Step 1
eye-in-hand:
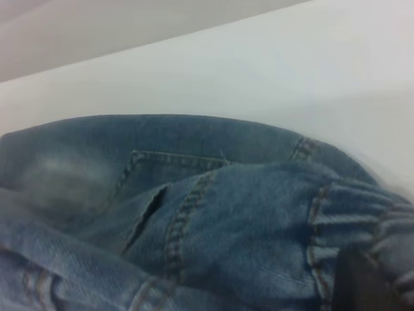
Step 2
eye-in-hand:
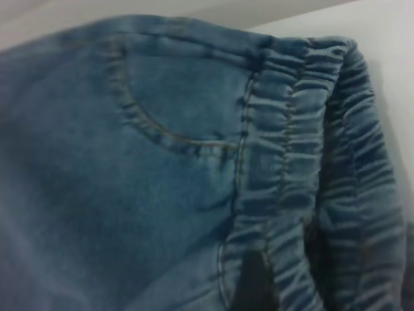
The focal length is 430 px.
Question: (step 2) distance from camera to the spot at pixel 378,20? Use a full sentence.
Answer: The distance from the camera to the spot at pixel 378,20 is 27.5 centimetres.

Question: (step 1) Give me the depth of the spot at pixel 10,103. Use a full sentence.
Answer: The spot at pixel 10,103 has a depth from the camera of 54.7 centimetres.

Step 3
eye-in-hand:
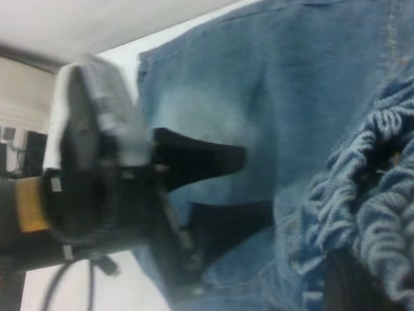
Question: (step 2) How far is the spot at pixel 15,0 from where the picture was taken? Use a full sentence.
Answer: The range from the camera to the spot at pixel 15,0 is 43.6 centimetres.

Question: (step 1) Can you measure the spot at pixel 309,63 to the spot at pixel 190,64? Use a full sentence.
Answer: The direct distance between the spot at pixel 309,63 and the spot at pixel 190,64 works out to 11.2 centimetres.

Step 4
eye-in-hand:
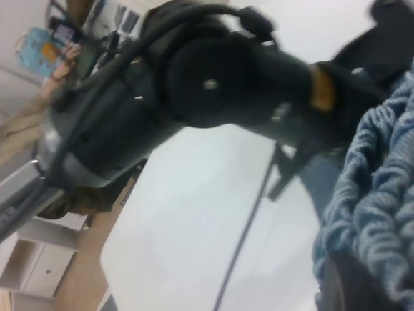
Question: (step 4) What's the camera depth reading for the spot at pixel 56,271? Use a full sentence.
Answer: The distance from the camera to the spot at pixel 56,271 is 330.2 centimetres.

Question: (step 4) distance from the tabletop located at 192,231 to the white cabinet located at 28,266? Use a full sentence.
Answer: The segment joining the tabletop located at 192,231 and the white cabinet located at 28,266 has a length of 303.3 centimetres.

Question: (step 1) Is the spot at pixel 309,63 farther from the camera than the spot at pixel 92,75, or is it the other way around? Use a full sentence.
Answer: Comparing the spot at pixel 92,75 and the spot at pixel 309,63, the more distant object is the spot at pixel 92,75.

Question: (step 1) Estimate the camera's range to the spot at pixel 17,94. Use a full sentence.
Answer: The distance between the lens and the spot at pixel 17,94 is 54.5 centimetres.

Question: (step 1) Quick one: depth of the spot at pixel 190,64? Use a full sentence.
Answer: Along the camera's viewing axis, the spot at pixel 190,64 is 37.2 centimetres out.

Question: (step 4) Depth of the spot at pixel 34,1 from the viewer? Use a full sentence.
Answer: In camera coordinates, the spot at pixel 34,1 has a depth of 265.4 centimetres.

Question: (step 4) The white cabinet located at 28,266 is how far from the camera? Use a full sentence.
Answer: In camera coordinates, the white cabinet located at 28,266 has a depth of 326.4 centimetres.

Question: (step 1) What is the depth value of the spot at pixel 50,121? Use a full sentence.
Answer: The spot at pixel 50,121 appears at a camera distance of 48.1 centimetres.

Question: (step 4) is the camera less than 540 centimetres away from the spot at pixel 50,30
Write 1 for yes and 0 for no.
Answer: 1

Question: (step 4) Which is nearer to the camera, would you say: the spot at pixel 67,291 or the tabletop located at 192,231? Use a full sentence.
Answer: Checking the spot at pixel 67,291 against the tabletop located at 192,231, the one with less depth is the tabletop located at 192,231.

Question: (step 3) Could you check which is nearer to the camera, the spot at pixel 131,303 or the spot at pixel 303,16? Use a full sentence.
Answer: In the depth comparison of the spot at pixel 131,303 and the spot at pixel 303,16, the closer one is the spot at pixel 303,16.

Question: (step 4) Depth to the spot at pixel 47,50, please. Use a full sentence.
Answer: The camera sees the spot at pixel 47,50 at a depth of 245.1 centimetres.

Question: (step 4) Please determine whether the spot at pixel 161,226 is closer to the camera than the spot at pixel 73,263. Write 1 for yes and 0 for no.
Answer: 1

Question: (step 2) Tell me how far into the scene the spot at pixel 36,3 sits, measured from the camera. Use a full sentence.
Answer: In camera coordinates, the spot at pixel 36,3 has a depth of 43.8 centimetres.

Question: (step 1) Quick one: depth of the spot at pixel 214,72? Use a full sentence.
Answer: The spot at pixel 214,72 lies at roughly 35.2 centimetres from the camera.

